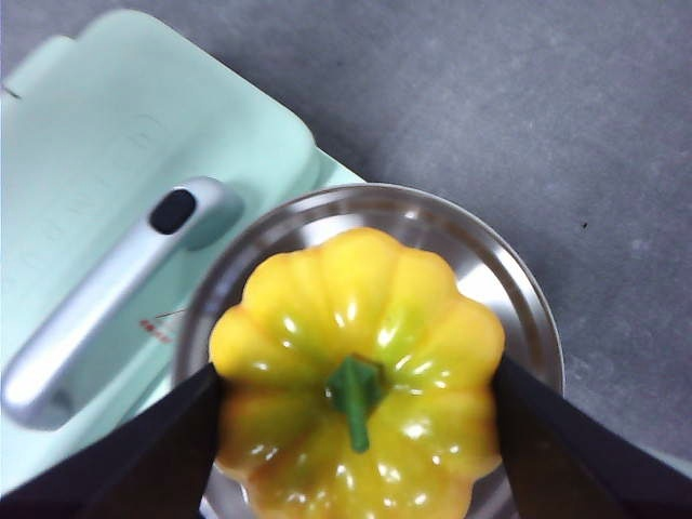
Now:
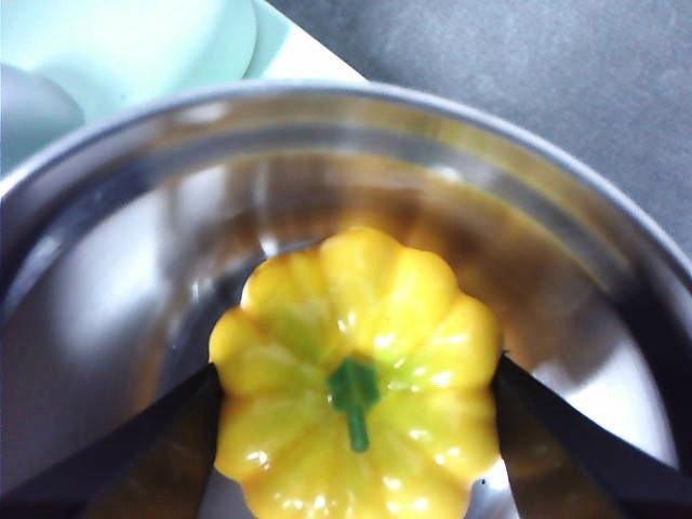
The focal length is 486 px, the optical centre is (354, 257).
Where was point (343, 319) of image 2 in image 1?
moved
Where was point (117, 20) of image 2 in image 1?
[263, 164]
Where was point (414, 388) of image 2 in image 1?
moved
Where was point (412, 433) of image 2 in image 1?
moved
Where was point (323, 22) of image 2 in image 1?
[347, 162]
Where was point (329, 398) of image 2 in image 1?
moved
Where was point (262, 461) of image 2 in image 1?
moved
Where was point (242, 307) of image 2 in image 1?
moved
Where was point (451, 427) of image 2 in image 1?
moved
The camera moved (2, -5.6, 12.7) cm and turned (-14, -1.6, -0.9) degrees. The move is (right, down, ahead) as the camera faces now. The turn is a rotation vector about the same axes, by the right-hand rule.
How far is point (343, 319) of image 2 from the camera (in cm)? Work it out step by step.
Match in image 1: it moved, so can't triangulate
Depth ≈ 10.9 cm
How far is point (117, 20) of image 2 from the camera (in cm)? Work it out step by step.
Match in image 1: (263, 164)
Lens distortion: small
Without the rotation = (263, 164) rotated by (14, 1.6, 0.9) degrees = (273, 31)
Disparity in x = 273 - 117 = 156 px
Pixels from centre = 273 - 354 = -81 px
Depth = (focal length × move right - pixels from centre × move ahead) / disparity = (486 × 2 - (-81) × 12.7) / 156 = (972 - (-1028.7)) / 156 = 2000.7 / 156 = 12.8 cm
